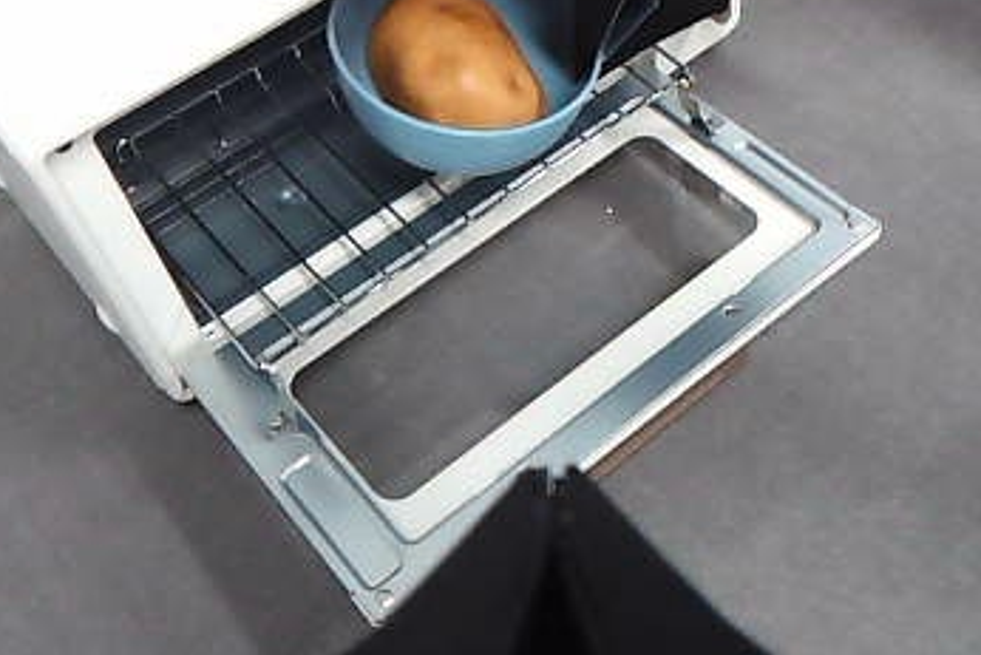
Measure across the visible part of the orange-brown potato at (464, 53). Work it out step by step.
Actual span ≈ 6.7 cm
Endpoints: (370, 53), (523, 53)
Span in the image = 523 - 370 = 153 px
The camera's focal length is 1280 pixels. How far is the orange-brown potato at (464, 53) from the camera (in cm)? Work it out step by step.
Depth = focal length · actual span / span in the image = 1280 · 6.7 / 153 = 56.1 cm
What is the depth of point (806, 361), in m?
0.609
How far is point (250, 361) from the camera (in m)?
0.542
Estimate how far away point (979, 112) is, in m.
0.691
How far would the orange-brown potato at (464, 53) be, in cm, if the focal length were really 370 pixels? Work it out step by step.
Depth = focal length · actual span / span in the image = 370 · 6.7 / 153 = 16.2 cm
